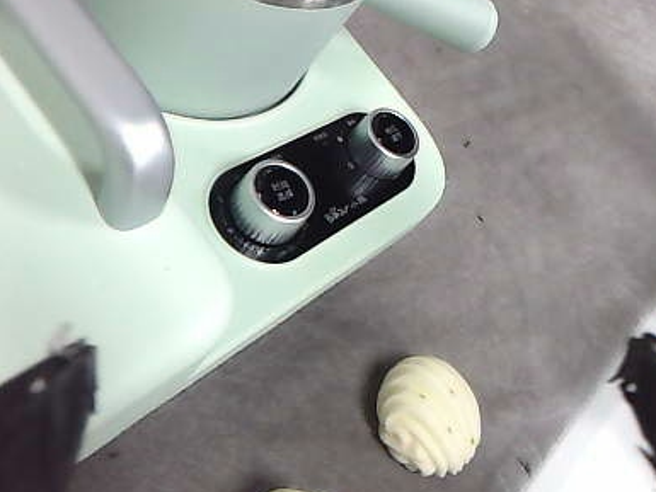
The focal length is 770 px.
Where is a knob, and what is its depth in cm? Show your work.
Location: (273, 200)
Edge pixels: (246, 234), (299, 169)
Span in the image = √((299 − 246)² + (234 − 169)²) = 84 px
Physical span ≈ 3.7 cm
Distance from the camera = focal length × physical span ÷ span in the image = 770 × 3.7 ÷ 84 = 33.9 cm
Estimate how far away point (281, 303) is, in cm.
32.7
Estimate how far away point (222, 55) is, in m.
0.33
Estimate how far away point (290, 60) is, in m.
0.35
